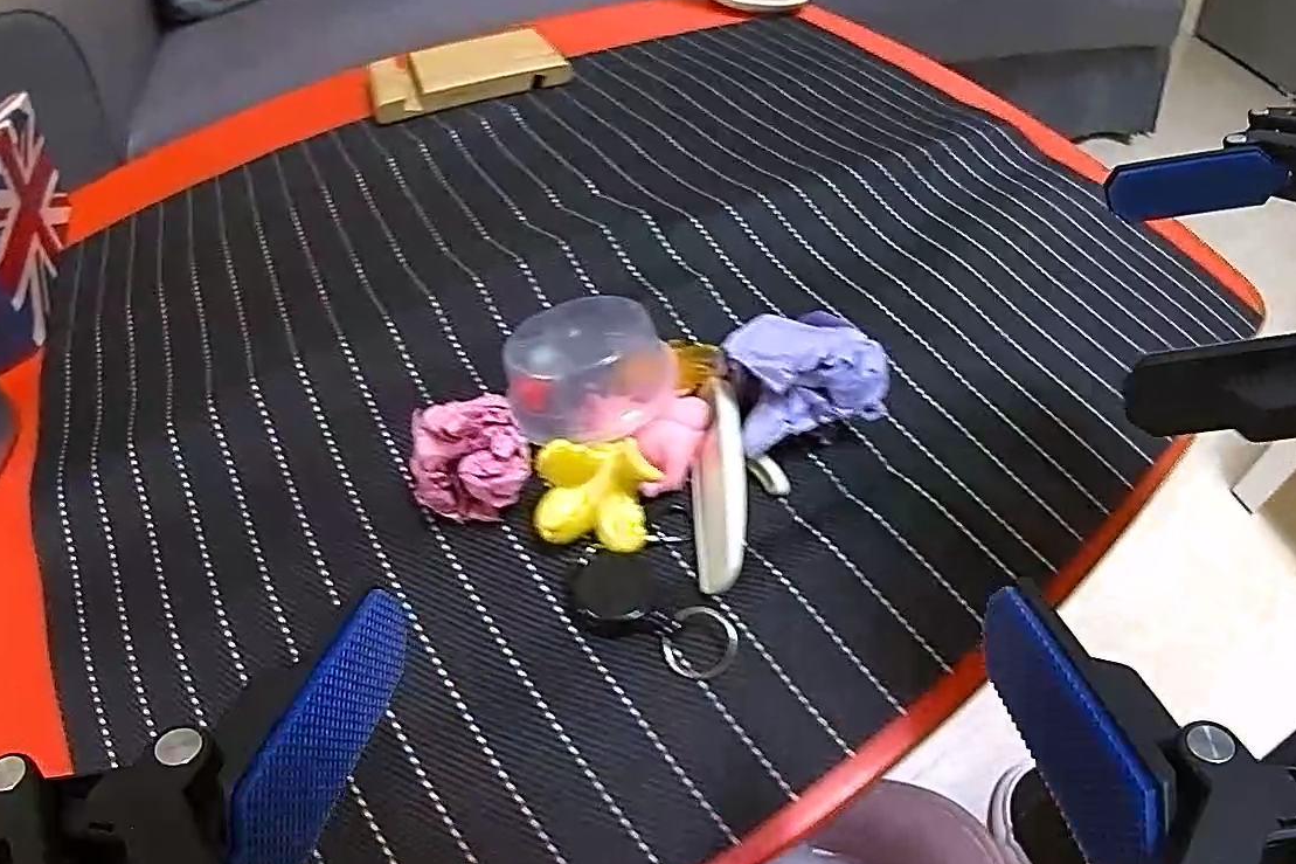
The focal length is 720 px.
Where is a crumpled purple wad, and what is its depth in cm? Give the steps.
Location: (806, 378)
Opposite edges: (798, 319), (819, 427)
Apparent span = √((819 - 798)² + (427 - 319)²) = 110 px
Physical span ≈ 3.5 cm
Depth = focal length × physical span / apparent span = 720 × 3.5 / 110 = 22.9 cm
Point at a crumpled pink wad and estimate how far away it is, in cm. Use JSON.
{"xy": [465, 454], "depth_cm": 20.2}
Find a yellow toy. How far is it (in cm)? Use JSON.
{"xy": [594, 496], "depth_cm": 20.9}
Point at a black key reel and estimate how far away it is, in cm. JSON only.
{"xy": [612, 595], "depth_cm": 19.7}
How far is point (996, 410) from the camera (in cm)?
26.4
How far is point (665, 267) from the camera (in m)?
0.300
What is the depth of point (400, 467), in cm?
23.2
